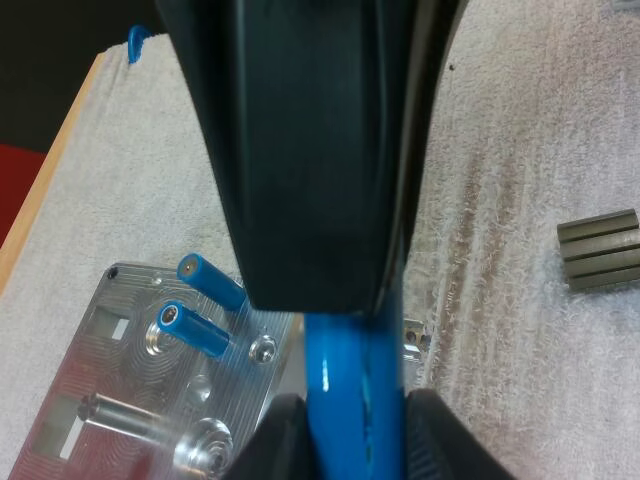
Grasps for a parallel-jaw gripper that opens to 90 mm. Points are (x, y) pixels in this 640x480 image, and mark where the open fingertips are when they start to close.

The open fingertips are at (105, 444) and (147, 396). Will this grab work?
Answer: Yes

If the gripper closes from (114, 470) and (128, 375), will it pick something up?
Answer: Yes

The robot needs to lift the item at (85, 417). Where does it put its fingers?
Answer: [[111, 452], [138, 387]]

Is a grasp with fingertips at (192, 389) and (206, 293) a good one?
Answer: No

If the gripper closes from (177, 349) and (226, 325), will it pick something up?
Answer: Yes

